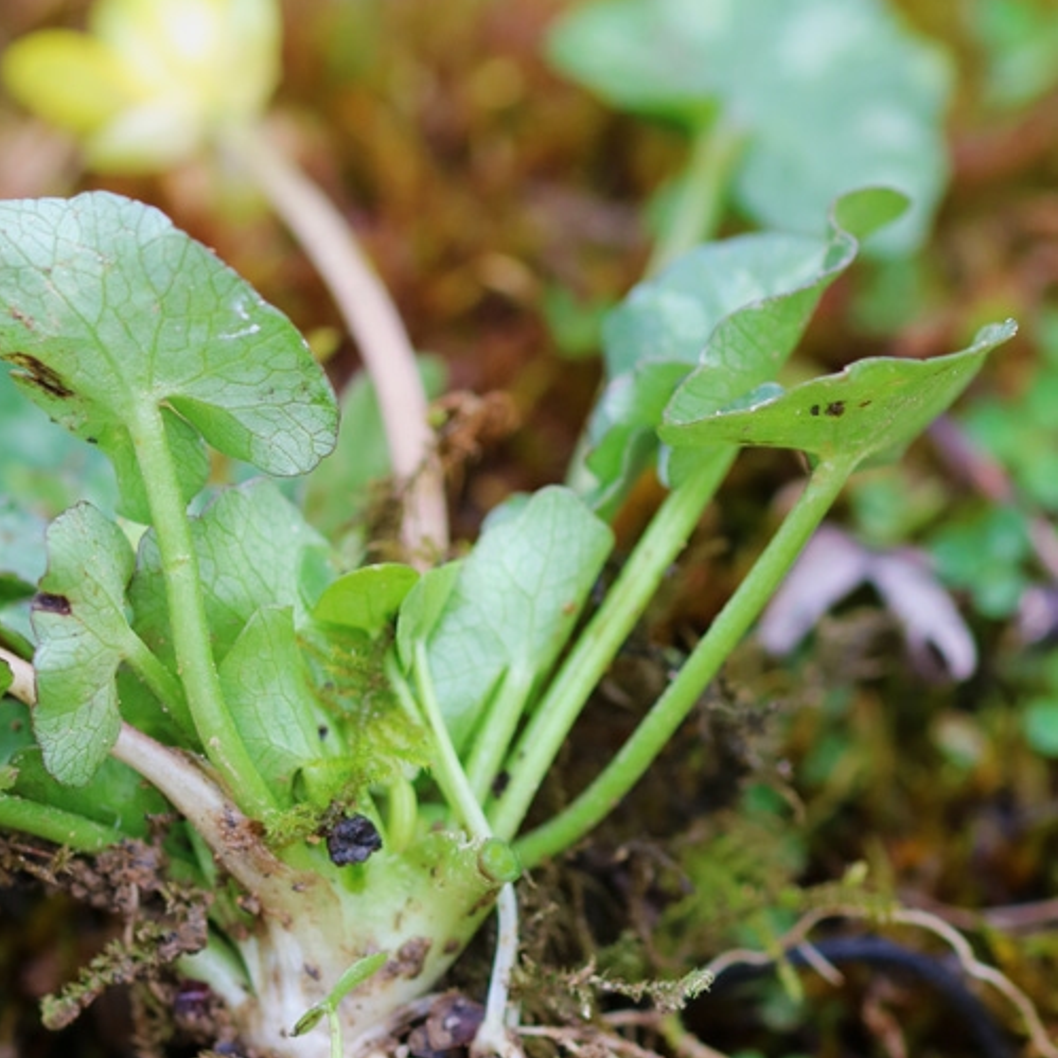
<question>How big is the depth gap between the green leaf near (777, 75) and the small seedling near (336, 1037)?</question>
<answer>0.063 metres</answer>
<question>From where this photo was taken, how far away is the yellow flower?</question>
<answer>0.213 metres</answer>
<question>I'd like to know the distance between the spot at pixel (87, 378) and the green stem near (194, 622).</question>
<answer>0.017 metres</answer>
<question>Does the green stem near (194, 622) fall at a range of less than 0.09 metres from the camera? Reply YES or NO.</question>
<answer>NO</answer>
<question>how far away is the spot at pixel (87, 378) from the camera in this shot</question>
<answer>0.145 metres</answer>
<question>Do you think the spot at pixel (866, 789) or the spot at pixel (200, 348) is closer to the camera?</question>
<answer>The spot at pixel (200, 348)</answer>
